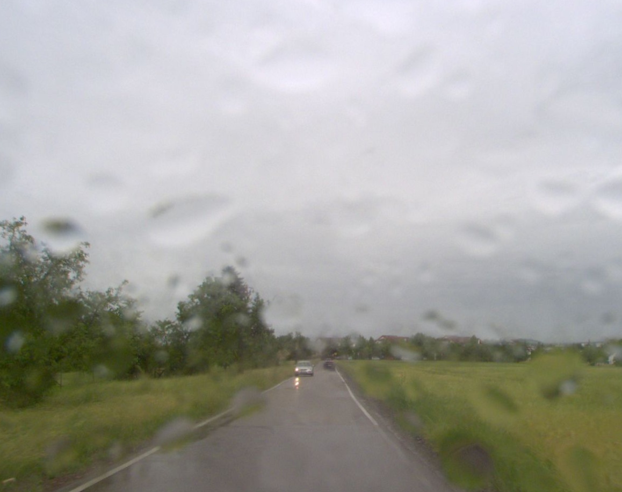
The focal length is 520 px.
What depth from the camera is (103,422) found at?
9.33 meters

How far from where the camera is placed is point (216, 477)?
6803 millimetres

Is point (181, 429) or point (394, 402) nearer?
point (181, 429)

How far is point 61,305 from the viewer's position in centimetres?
1777

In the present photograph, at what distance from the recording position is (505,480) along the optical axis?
18.4 feet

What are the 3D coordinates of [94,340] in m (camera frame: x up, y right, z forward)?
(-2.84, -6.52, 15.78)

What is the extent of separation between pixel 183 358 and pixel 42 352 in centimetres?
4258

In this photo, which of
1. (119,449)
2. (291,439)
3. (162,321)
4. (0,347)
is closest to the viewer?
(119,449)

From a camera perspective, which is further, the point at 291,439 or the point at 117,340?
the point at 117,340

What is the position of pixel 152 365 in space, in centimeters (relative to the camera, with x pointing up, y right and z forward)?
(-1312, -1771, 5736)

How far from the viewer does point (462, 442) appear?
720 cm

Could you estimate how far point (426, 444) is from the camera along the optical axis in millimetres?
8905

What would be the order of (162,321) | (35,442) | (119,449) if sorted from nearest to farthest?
(35,442)
(119,449)
(162,321)

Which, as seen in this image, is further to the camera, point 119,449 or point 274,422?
point 274,422

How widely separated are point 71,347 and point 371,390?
13575mm

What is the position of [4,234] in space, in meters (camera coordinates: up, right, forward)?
(0.21, -8.42, 15.13)

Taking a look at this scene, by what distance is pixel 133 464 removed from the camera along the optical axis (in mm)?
7757

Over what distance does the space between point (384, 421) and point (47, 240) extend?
1103 centimetres

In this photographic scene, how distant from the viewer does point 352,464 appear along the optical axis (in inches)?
294

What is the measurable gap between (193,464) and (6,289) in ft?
33.9

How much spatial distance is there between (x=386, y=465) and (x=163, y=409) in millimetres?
6743

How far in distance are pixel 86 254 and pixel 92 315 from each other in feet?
6.18

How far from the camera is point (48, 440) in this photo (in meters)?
7.42
